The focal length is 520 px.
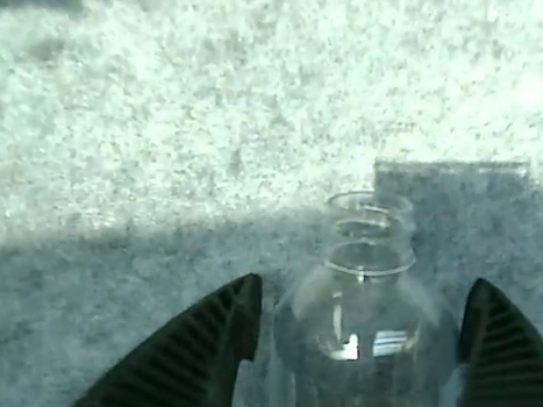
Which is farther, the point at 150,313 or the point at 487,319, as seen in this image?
the point at 150,313

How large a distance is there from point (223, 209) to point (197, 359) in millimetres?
42

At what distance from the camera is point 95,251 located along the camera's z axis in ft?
0.443

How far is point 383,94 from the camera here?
4.73 inches

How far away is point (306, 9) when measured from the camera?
0.382 ft

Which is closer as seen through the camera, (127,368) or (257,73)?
(127,368)

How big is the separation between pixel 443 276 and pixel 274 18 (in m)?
0.075

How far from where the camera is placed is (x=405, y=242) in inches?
4.98

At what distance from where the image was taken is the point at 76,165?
129 mm

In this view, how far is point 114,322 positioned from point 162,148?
4.8cm

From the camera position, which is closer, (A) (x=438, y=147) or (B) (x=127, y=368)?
(B) (x=127, y=368)

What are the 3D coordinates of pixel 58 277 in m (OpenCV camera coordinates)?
(-0.054, 0.019, 0.137)

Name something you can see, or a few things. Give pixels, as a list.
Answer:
- clear bottle (364,321)

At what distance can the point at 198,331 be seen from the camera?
10.4 centimetres

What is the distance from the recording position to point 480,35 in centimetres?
11.5

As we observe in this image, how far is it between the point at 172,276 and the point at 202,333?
3.4 centimetres

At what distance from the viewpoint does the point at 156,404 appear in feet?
0.289

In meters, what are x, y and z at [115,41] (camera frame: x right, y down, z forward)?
(-0.035, -0.037, 0.121)
